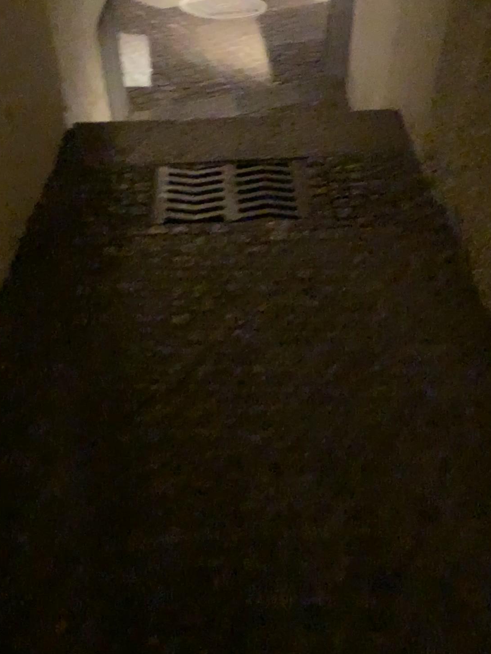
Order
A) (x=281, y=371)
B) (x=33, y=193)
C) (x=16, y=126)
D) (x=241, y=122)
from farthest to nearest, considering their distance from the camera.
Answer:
(x=241, y=122), (x=33, y=193), (x=16, y=126), (x=281, y=371)

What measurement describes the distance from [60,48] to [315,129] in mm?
1061

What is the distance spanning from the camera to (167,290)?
199 centimetres

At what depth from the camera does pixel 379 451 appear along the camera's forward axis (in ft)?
5.09

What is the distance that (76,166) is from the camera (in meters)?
2.56

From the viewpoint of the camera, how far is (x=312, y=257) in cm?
211

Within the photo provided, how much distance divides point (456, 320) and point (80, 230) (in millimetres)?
1179

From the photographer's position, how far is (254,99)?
13.9 feet

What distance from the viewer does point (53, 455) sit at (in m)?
1.55

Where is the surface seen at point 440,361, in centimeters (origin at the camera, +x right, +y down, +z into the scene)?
(48, 8, 175)

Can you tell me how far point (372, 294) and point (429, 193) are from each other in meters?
0.51

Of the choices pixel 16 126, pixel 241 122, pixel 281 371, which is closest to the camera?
pixel 281 371

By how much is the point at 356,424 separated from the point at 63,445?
25.7 inches

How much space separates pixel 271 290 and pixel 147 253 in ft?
1.37

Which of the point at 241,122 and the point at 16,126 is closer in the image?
the point at 16,126

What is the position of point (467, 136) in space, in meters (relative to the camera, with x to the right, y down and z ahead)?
(0.57, -0.49, 1.81)

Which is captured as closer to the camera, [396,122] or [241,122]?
[396,122]

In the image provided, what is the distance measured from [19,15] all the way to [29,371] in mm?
1237

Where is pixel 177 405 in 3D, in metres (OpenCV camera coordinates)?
(-0.16, 0.18, 1.66)

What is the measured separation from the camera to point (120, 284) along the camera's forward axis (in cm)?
201

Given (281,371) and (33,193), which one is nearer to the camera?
(281,371)

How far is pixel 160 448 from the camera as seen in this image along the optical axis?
156 cm

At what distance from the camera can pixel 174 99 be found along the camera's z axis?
4.34 meters
